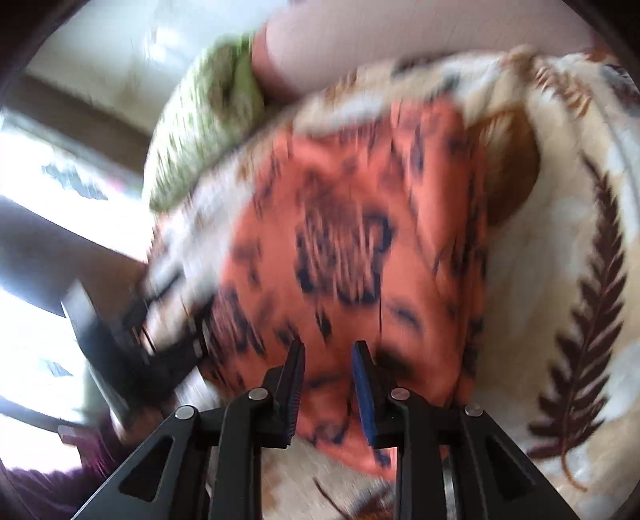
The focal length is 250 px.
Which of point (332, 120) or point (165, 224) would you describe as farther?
point (165, 224)

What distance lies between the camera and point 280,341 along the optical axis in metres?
0.161

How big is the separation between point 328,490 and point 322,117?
1.515 ft

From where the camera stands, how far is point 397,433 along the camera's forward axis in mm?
65

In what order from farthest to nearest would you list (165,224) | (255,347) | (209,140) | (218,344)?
(165,224)
(209,140)
(218,344)
(255,347)

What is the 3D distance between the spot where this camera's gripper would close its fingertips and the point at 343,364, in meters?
0.018

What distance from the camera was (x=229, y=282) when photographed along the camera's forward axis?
20.5 centimetres

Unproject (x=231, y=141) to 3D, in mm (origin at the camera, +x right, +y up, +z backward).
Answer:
(-197, 296, -432)

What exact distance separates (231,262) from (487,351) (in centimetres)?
21.6

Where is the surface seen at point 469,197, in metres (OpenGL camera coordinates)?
(0.089, 0.052, -0.125)

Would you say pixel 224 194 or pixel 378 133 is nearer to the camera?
pixel 378 133

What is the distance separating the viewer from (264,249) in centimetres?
19.7

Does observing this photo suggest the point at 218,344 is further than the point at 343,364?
Yes

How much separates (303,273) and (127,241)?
117.7 cm

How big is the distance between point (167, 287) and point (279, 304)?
0.554 ft

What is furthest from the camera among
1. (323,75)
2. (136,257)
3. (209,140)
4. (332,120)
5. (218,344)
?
(136,257)

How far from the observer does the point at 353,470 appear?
138 mm

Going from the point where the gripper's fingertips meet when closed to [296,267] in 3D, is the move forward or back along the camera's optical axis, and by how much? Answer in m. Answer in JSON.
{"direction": "forward", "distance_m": 0.046}

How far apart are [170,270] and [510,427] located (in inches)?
24.61

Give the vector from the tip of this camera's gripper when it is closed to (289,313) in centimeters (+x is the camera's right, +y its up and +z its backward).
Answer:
(-2.6, 1.5, -3.8)

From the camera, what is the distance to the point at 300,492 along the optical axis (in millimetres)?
150

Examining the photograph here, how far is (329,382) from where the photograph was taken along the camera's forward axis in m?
0.141

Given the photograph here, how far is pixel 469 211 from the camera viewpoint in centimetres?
12.5

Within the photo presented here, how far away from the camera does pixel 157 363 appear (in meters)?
0.170

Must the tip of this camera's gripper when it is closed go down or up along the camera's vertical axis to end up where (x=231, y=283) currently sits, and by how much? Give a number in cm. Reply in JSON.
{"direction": "up", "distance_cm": 3.5}

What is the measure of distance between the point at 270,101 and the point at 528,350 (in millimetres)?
620

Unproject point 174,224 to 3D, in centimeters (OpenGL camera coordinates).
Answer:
(-43.0, 16.5, -59.5)
